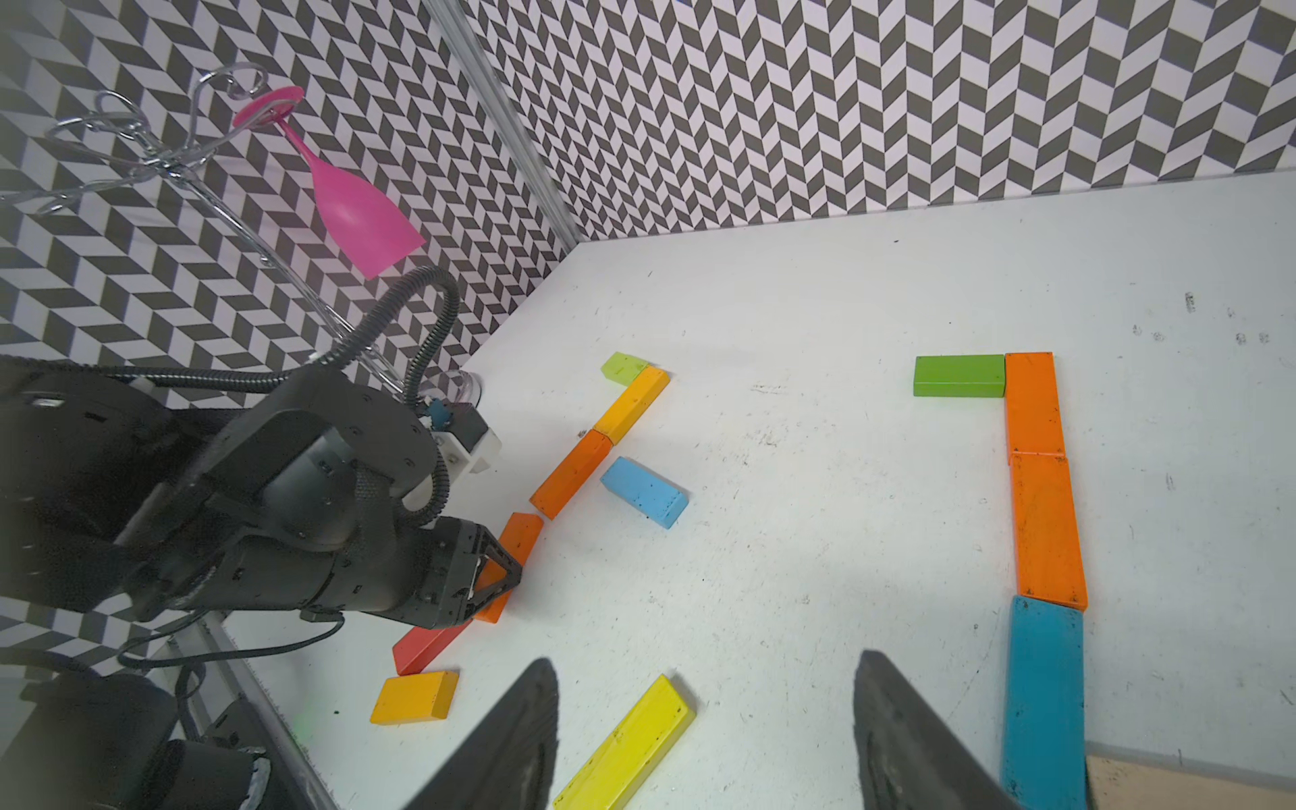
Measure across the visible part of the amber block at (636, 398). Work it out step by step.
True size ≈ 9.0 cm
Edge pixels: (604, 436), (661, 369)
Apparent size = sqrt((661 - 604)^2 + (436 - 369)^2) = 88 px
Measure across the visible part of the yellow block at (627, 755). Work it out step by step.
True size ≈ 3.1 cm
Edge pixels: (607, 738), (650, 774)
Apparent size = sqrt((650 - 607)^2 + (774 - 738)^2) = 56 px
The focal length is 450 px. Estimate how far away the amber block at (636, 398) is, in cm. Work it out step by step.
Depth = focal length * true size / apparent size = 450 * 9.0 / 88 = 46.0 cm
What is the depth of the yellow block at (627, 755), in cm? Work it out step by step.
Depth = focal length * true size / apparent size = 450 * 3.1 / 56 = 24.9 cm
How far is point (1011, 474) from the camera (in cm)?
29.3
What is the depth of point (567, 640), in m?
0.328
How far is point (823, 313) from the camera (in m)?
0.461
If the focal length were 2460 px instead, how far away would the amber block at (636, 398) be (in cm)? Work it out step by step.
Depth = focal length * true size / apparent size = 2460 * 9.0 / 88 = 251.6 cm
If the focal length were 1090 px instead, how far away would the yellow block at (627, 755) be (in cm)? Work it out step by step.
Depth = focal length * true size / apparent size = 1090 * 3.1 / 56 = 60.3 cm
